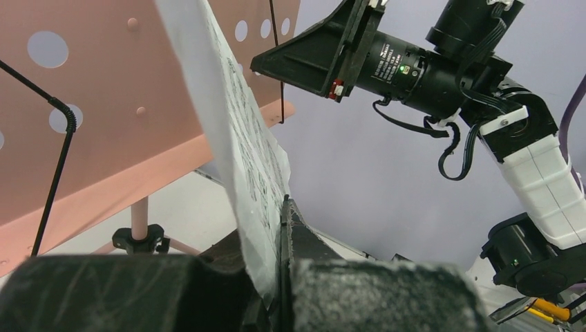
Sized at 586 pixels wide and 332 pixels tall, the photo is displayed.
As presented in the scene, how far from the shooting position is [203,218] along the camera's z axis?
0.793 m

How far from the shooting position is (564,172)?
31.5 centimetres

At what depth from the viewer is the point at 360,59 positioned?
264 mm

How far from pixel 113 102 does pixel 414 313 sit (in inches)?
9.39

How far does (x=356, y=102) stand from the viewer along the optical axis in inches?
28.58

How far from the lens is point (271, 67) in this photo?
0.292 meters

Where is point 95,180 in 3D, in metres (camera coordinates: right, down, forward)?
(-0.150, 0.008, 0.227)

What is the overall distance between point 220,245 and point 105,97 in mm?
176

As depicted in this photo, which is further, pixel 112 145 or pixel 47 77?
pixel 112 145

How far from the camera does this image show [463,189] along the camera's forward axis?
735mm

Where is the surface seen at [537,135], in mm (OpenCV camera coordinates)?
(243, -34, 291)

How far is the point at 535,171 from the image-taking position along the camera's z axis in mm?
317

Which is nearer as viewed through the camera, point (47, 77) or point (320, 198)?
point (47, 77)

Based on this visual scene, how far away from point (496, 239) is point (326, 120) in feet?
1.505

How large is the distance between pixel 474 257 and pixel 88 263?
0.965 m

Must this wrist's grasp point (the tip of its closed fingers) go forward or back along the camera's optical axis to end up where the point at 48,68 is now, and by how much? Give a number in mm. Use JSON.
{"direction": "forward", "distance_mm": 19}

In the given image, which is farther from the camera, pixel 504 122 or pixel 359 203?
pixel 359 203

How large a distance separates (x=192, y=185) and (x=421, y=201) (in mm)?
641

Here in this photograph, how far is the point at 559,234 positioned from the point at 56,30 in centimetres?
51.9

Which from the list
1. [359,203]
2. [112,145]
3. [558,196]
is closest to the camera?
[112,145]

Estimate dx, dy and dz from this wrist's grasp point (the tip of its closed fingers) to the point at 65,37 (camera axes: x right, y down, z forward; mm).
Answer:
(-124, -93, 20)

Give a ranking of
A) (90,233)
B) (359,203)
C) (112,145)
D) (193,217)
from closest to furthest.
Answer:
1. (112,145)
2. (90,233)
3. (193,217)
4. (359,203)

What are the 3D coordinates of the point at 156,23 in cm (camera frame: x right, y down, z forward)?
(-9.8, -10.6, 21.5)

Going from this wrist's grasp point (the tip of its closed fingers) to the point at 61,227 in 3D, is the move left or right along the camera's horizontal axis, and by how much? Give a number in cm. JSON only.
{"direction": "left", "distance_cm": 14.6}

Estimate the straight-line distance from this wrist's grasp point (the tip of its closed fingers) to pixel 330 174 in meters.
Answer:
0.705

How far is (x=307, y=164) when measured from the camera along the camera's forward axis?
0.854 metres

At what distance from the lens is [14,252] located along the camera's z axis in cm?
17.4
